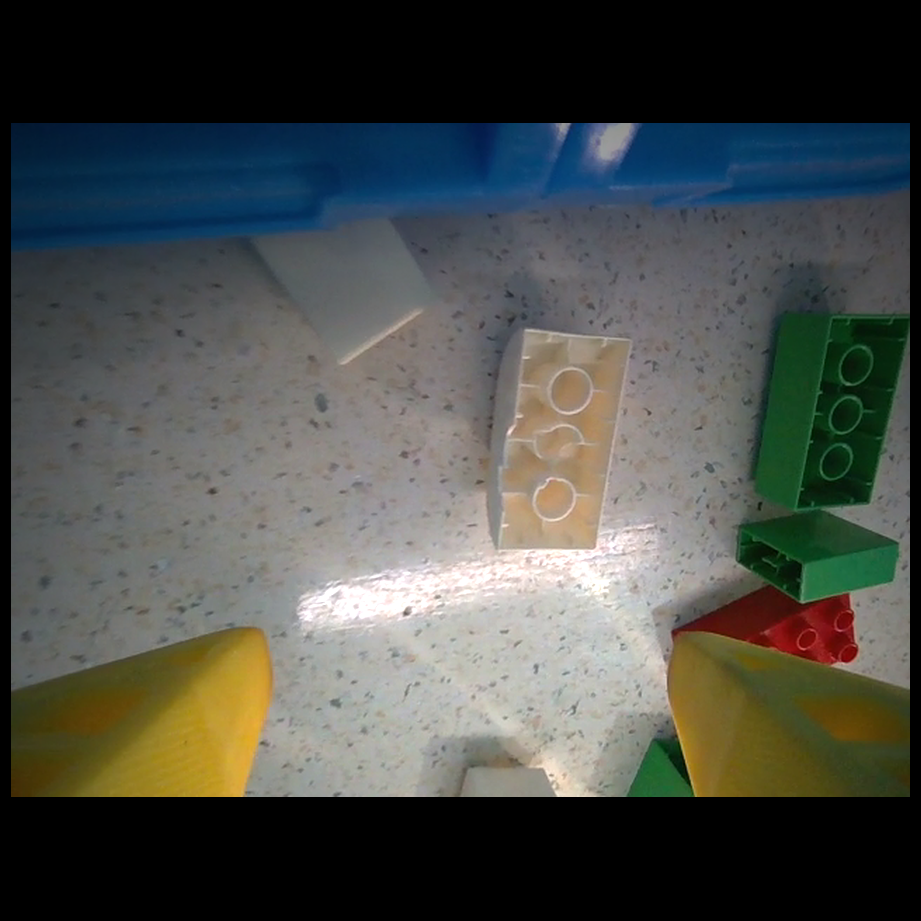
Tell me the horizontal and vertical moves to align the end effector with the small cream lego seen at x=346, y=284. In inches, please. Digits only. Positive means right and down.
(-1.2, -2.0)
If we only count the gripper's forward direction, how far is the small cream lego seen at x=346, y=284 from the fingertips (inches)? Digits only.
3.0
